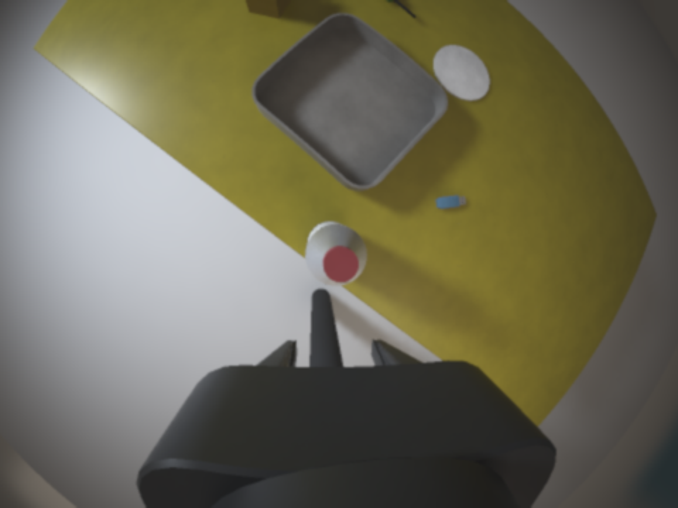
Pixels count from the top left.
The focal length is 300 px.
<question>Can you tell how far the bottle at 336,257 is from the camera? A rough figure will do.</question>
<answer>about 0.25 m</answer>
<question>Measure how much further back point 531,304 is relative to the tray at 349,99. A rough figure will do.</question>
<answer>about 0.08 m</answer>
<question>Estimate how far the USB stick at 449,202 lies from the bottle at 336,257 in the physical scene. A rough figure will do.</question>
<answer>about 0.26 m</answer>
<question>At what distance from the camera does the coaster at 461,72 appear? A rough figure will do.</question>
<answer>about 0.40 m</answer>
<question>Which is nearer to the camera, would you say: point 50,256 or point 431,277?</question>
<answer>point 431,277</answer>
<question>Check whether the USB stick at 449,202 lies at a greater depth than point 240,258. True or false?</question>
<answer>false</answer>
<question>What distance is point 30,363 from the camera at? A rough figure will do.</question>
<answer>about 1.30 m</answer>
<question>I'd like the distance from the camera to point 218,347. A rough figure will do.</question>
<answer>about 1.39 m</answer>
